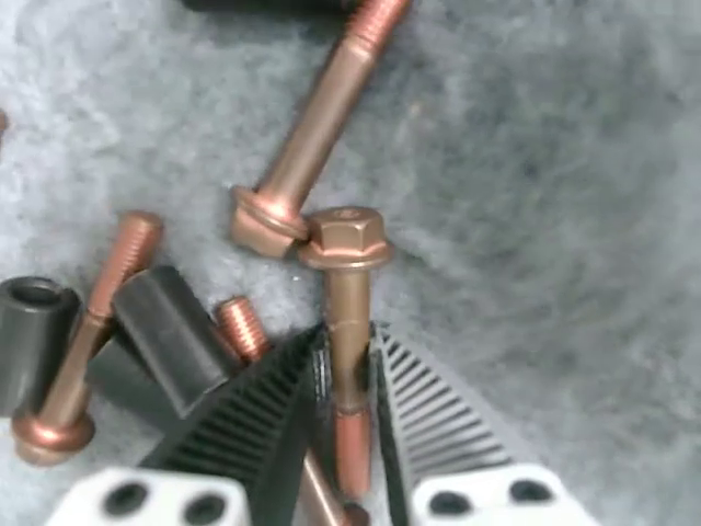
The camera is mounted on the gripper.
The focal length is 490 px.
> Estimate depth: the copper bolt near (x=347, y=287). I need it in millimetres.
107
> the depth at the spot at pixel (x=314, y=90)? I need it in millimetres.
103
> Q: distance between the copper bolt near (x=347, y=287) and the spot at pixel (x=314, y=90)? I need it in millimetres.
42
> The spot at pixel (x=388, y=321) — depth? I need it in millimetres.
115
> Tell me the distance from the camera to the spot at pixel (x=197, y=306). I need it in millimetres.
113
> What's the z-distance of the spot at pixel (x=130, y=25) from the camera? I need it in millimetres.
108
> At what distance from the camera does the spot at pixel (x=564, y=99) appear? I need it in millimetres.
98
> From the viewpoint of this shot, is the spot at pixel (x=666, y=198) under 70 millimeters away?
No.
